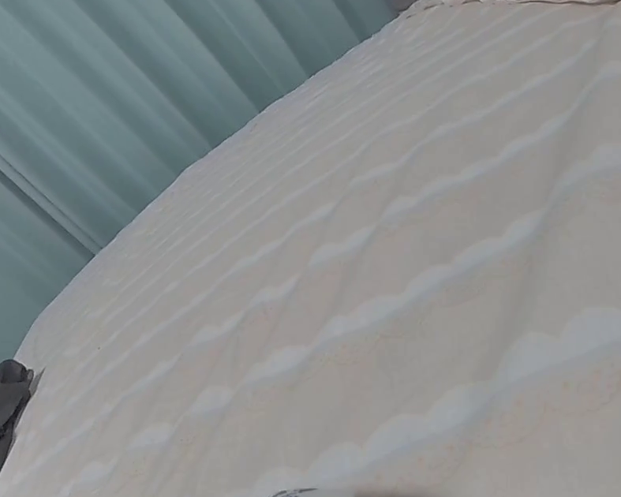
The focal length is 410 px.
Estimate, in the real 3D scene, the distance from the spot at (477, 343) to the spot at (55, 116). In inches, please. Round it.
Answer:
64
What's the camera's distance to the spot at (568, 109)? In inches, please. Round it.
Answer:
10
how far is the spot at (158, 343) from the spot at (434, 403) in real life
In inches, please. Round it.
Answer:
11
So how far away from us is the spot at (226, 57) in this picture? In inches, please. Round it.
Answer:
53
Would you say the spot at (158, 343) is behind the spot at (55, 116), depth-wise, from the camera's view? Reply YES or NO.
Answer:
NO
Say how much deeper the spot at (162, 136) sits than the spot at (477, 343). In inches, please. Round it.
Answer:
50
